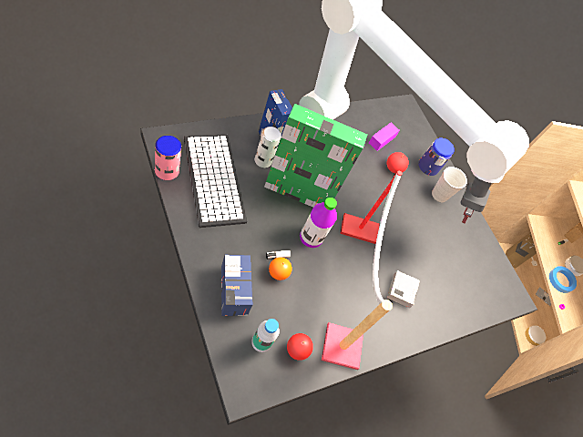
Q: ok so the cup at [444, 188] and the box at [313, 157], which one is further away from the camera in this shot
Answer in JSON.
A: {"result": "cup"}
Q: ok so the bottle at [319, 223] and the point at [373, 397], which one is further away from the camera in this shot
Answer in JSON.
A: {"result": "point at [373, 397]"}
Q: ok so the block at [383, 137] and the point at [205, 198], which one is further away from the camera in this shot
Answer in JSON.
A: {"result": "block at [383, 137]"}
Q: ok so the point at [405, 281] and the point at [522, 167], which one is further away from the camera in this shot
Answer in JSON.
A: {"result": "point at [522, 167]"}
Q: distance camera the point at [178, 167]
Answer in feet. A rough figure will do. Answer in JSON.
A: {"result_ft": 5}
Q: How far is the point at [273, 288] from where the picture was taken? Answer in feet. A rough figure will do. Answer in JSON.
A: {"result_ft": 4}
